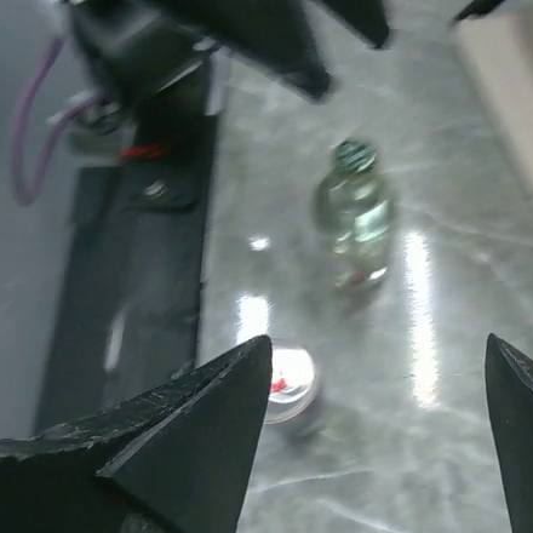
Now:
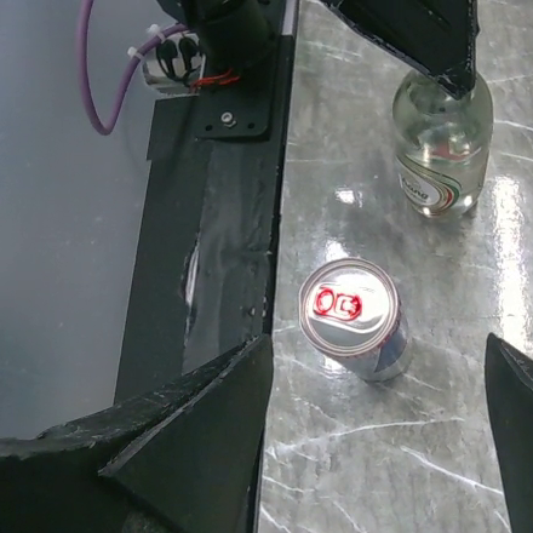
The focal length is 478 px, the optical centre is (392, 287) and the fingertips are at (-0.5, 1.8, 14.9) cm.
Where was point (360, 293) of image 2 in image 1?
[286, 365]
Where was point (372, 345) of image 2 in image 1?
[296, 413]
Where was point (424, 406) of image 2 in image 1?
[338, 460]
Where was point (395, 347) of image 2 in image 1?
[314, 411]
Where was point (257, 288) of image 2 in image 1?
[179, 353]
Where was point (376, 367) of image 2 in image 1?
[296, 429]
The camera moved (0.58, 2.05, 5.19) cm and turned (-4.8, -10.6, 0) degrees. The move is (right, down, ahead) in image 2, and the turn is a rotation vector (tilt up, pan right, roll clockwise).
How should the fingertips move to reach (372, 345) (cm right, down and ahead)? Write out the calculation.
In image 1: (296, 413)
Lens distortion: small
With the camera's turn undone = (296, 413) rotated by (4.8, 10.6, 0) degrees = (387, 369)
Disparity in y = 369 - 345 = 24 px
Pixels from centre = 369 - 287 = 82 px
Depth = (focal length * move down - pixels from centre * move ahead) / disparity = (478 * 2.05 - 82 * 5.19) / 24 = (979.9 - 425.58) / 24 = 554.32 / 24 = 23.1 cm
Right of the camera = (x - centre x) * depth / focal length = (372 - 392) * 23.1 / 478 = -1.0 cm
Down from the camera = (y - centre y) * depth / focal length = (345 - 287) * 23.1 / 478 = 2.8 cm
From the fingertips = (right, down, depth) - fingertips = (-1.0, 2.8, 23.1) - (-0.5, 1.8, 14.9) = (-0.5, 1.0, 8.2) cm
Between the fingers? no
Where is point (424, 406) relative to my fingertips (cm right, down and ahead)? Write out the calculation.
In image 1: (338, 460)
Lens distortion: small
With the camera's turn undone = (338, 460) rotated by (4.8, 10.6, 0) degrees = (427, 415)
Disparity in y = 415 - 406 = 9 px, too small to triangulate
Depth ≈ 35.2 cm
Right of the camera = (x - centre x) * depth / focal length = (424 - 392) * 35.2 / 478 = 2.4 cm
Down from the camera = (y - centre y) * depth / focal length = (406 - 287) * 35.2 / 478 = 8.8 cm
From the fingertips = (right, down, depth) - fingertips = (2.4, 8.8, 35.2) - (-0.5, 1.8, 14.9) = (2.9, 7.0, 20.3) cm
Between the fingers? no
